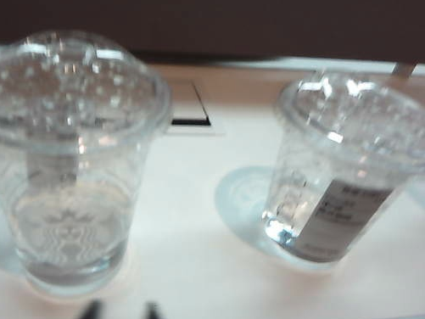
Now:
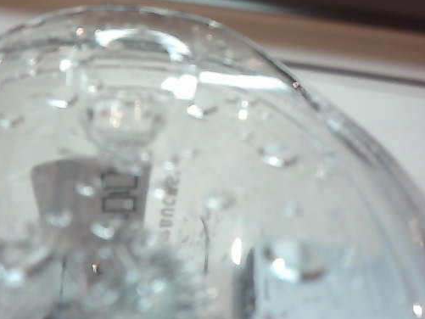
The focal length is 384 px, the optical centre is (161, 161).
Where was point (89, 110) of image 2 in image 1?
out of view
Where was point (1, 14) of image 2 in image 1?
out of view
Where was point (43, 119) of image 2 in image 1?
out of view
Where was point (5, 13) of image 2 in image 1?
out of view
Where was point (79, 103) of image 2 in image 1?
out of view
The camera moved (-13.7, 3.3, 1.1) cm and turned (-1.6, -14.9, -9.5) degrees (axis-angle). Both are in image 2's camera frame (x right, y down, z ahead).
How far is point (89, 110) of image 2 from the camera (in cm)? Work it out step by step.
Match in image 1: out of view, so can't triangulate
Depth by eye ≈ 39.6 cm
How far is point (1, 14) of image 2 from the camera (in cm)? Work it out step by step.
Match in image 1: out of view, so can't triangulate
Depth by eye ≈ 41.5 cm
